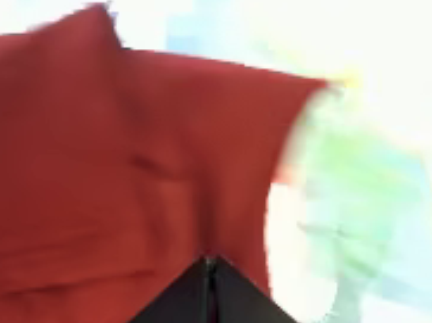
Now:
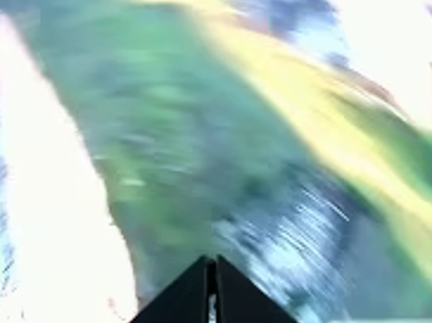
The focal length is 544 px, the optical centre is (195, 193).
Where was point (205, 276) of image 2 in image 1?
on the gripper
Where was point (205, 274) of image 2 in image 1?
on the gripper
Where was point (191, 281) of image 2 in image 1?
on the gripper
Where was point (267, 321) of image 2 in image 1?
on the gripper
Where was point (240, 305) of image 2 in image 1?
on the gripper
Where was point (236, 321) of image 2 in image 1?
on the gripper
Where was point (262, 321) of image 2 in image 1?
on the gripper
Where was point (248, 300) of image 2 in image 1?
on the gripper
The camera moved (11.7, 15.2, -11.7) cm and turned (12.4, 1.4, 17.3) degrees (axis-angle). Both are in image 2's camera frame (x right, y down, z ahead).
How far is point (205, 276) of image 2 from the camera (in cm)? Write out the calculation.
Match in image 1: it moves with the camera, so can't triangulate
Depth ≈ 17.2 cm
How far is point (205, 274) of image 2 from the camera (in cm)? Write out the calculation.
Match in image 1: it moves with the camera, so can't triangulate
Depth ≈ 17.5 cm
